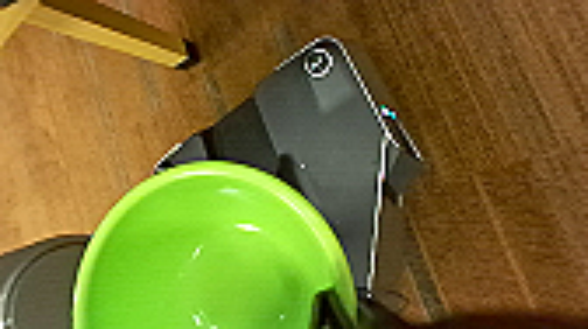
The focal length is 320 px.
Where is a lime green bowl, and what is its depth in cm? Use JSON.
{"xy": [211, 253], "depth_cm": 17.6}
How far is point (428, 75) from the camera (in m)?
0.793
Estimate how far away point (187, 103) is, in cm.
117.5
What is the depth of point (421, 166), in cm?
62.4
